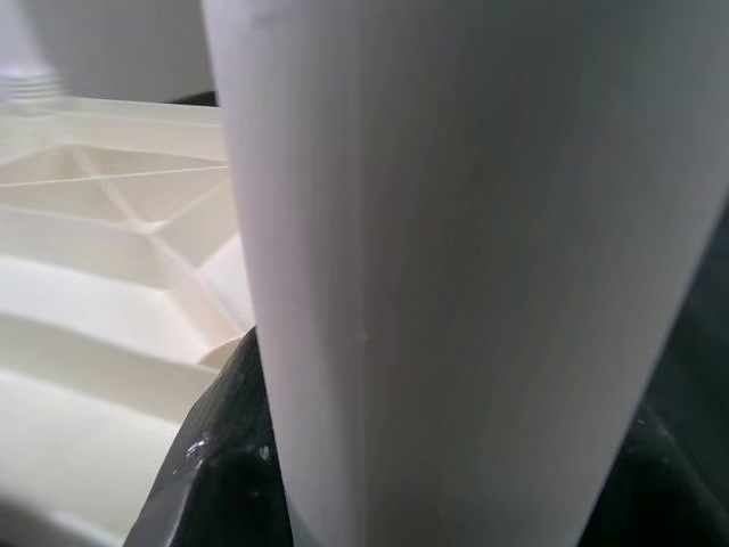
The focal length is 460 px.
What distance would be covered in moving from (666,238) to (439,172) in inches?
1.02

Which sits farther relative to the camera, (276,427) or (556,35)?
(276,427)

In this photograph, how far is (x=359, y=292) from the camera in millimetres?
49

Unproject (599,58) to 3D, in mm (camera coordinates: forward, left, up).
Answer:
(38, -20, 17)

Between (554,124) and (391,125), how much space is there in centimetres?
1.4

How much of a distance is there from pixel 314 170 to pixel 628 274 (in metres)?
0.035

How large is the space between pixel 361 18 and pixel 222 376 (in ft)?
0.164

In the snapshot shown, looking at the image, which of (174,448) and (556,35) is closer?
(556,35)

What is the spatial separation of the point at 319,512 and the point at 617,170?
0.053 metres

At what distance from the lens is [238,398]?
0.061 meters

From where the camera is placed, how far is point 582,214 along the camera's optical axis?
4.4cm

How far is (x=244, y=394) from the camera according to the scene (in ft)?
0.200

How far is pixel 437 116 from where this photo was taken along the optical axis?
0.132 feet

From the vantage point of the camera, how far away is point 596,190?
0.140ft

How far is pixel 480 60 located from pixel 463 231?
15 millimetres

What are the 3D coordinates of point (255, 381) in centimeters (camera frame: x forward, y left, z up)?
(6.3, 1.5, -1.6)

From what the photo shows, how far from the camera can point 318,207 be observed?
0.154 feet

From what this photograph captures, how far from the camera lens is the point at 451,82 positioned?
3.9 cm

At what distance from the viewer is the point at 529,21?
1.44 inches

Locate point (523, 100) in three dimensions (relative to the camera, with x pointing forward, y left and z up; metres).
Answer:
(0.039, -0.014, 0.014)

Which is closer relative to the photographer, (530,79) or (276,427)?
(530,79)
